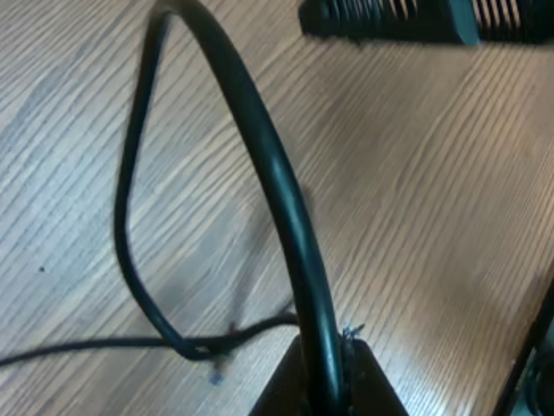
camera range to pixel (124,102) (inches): 16.9
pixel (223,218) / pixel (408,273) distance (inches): 7.0
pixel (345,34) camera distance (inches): 7.7
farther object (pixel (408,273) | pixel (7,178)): pixel (408,273)
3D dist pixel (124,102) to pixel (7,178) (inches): 4.0
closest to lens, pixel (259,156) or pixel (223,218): pixel (259,156)
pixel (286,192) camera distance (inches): 3.2
